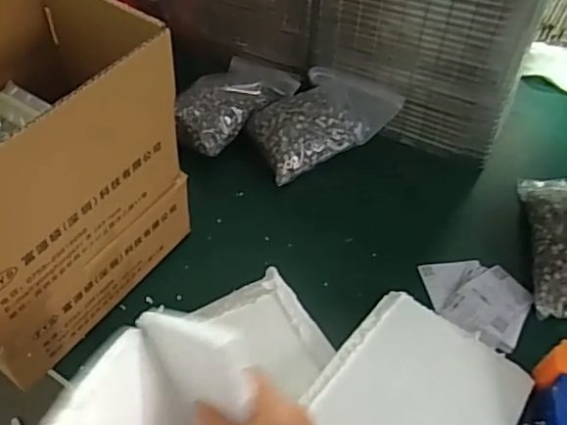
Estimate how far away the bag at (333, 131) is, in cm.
81.1
